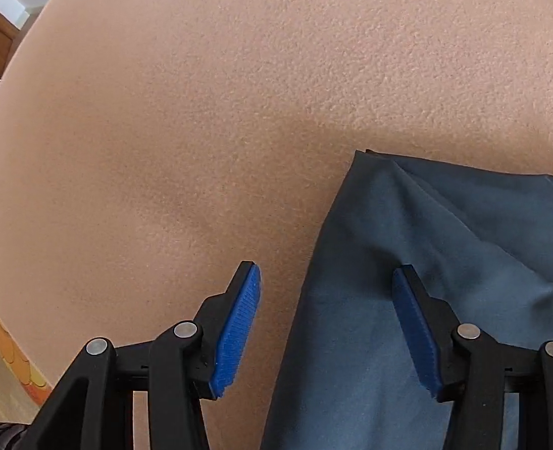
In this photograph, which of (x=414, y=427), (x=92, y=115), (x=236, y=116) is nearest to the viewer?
(x=414, y=427)

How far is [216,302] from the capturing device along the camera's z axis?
9.4 centimetres

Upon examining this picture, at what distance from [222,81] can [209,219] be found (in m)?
0.075

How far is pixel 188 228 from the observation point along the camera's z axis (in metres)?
0.150

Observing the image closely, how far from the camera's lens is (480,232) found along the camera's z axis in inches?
4.32

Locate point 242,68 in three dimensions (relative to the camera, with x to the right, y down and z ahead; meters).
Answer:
(-0.021, -0.084, 0.154)

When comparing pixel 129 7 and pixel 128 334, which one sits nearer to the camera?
pixel 128 334

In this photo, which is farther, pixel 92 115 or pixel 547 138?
pixel 92 115

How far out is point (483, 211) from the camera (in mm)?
110

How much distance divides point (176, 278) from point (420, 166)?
12.6 cm

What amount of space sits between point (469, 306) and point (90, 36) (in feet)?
1.043

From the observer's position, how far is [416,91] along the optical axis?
13.2cm

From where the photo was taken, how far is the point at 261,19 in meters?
0.156

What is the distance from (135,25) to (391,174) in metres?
0.209

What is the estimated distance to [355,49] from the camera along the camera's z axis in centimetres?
14.1

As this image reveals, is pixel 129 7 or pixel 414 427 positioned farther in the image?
pixel 129 7

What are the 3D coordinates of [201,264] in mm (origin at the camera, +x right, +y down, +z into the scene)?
(-36, 19, 146)

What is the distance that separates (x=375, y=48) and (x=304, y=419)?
7.01 inches

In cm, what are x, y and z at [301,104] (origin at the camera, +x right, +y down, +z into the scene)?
(1.1, -5.9, 14.4)

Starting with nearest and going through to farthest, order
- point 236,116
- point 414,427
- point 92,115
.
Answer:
point 414,427 → point 236,116 → point 92,115

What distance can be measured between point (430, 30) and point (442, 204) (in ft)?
0.341

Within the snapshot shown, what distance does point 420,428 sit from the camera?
0.109m

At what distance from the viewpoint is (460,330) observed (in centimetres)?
7.0
